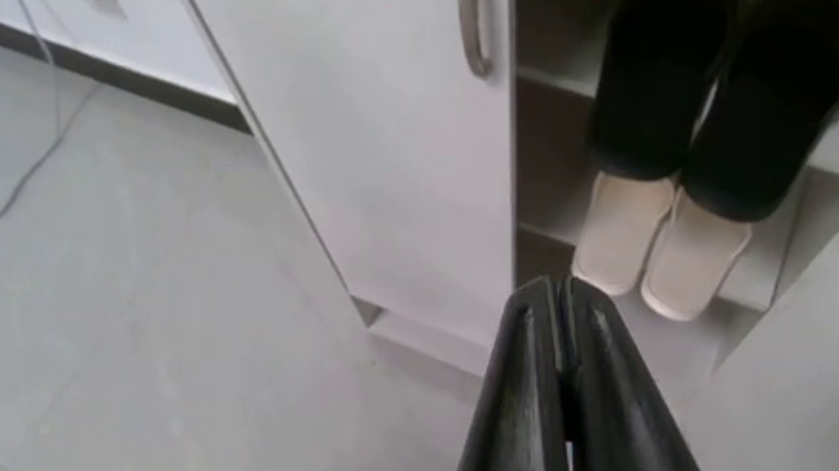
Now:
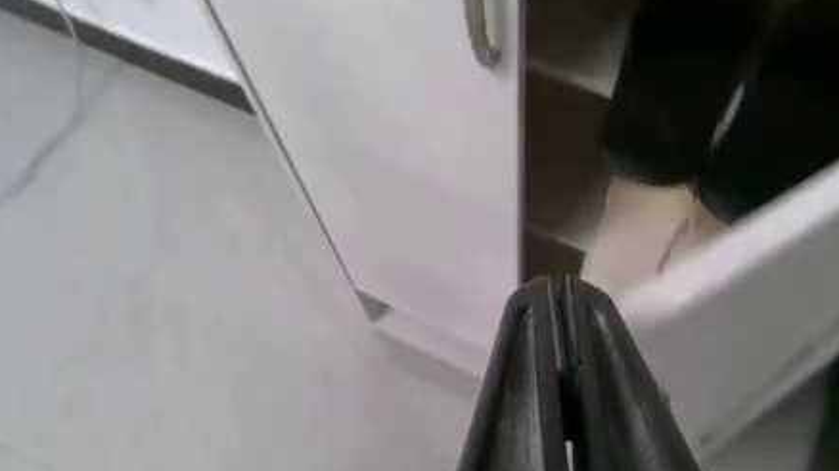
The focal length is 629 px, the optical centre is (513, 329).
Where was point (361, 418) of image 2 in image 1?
[361, 421]
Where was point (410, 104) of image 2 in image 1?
[406, 113]
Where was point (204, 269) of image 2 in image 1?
[195, 284]
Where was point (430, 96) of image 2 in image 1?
[425, 105]
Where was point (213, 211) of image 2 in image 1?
[201, 227]
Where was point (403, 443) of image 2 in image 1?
[404, 443]
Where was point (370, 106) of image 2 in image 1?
[367, 116]
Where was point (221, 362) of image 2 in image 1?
[218, 375]
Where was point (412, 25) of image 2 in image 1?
[407, 39]
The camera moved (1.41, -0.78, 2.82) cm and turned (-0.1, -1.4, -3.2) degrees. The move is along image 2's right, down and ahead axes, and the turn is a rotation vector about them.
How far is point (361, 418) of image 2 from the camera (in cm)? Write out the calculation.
In image 1: (361, 421)
Lens distortion: small
With the camera's turn undone = (361, 421) rotated by (0.1, 1.4, 3.2) degrees = (372, 411)
Parallax in x = 372 - 361 = 11 px
Pixels from centre = 372 - 513 = -141 px
Depth = (focal length * move right - pixels from centre * move ahead) / parallax = (629 * 1.41 - (-141) * 2.82) / 11 = (886.89 - (-397.62)) / 11 = 1284.51 / 11 = 116.8 cm
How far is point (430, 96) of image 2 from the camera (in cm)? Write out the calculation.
In image 1: (425, 105)
Lens distortion: small
With the camera's turn undone = (425, 105) rotated by (0.1, 1.4, 3.2) degrees = (453, 100)
Parallax in x = 453 - 430 = 23 px
Pixels from centre = 453 - 513 = -60 px
Depth = (focal length * move right - pixels from centre * move ahead) / parallax = (629 * 1.41 - (-60) * 2.82) / 23 = (886.89 - (-169.2)) / 23 = 1056.09 / 23 = 45.9 cm
